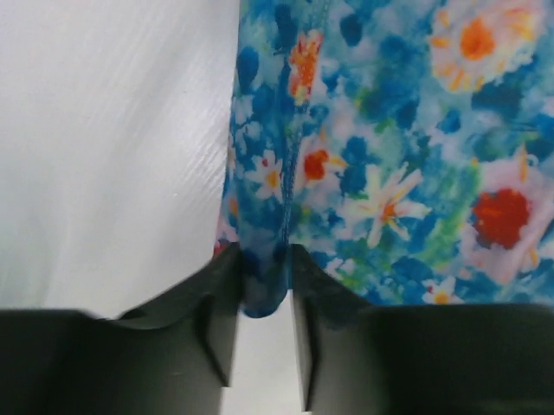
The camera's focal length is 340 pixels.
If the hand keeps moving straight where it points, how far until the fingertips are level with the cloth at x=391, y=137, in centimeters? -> 3
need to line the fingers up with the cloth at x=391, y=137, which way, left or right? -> right
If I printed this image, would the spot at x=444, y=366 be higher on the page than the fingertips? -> no
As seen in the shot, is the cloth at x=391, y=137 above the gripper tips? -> yes
